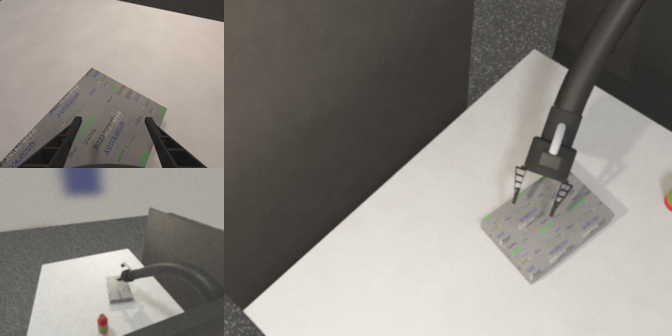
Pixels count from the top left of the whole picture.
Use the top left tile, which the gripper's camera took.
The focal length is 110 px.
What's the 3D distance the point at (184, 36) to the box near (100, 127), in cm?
Best guess: 35.3 cm.

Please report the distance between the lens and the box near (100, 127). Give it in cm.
Close to 15.0 cm.

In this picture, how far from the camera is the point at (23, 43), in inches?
Looks like 11.5 in.

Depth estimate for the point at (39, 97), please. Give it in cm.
Roughly 21.0 cm.

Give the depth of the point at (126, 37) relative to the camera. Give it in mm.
That's 315 mm.

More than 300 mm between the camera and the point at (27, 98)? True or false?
False

